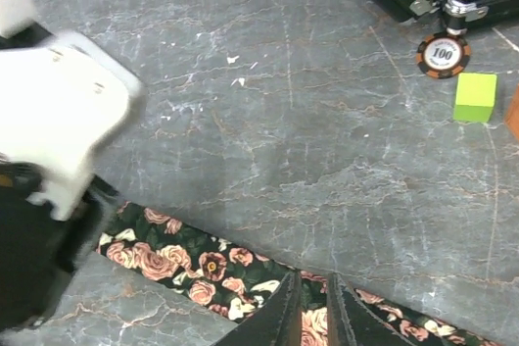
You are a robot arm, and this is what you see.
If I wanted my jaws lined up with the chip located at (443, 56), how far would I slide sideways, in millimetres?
My estimate is 97mm to the right.

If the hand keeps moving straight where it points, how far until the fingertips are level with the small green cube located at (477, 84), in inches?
Estimated 7.1in.

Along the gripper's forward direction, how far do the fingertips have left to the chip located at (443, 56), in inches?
Something like 9.0in.

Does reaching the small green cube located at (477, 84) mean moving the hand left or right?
From what I can see, right.

